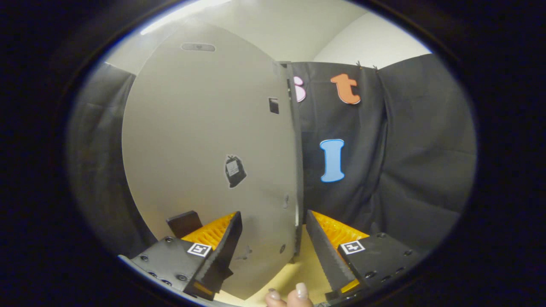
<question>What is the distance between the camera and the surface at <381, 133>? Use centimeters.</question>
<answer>Roughly 63.5 centimeters from the viewpoint.</answer>
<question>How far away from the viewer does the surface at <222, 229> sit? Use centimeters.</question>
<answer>It's 10.0 centimeters away.</answer>
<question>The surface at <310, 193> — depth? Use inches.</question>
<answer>Around 30.7 inches.</answer>
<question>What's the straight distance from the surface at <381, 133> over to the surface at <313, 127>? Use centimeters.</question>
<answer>It comes to 41.9 centimeters.</answer>
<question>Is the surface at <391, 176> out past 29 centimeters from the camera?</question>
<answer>Yes</answer>
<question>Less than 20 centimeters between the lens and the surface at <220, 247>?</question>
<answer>Yes</answer>
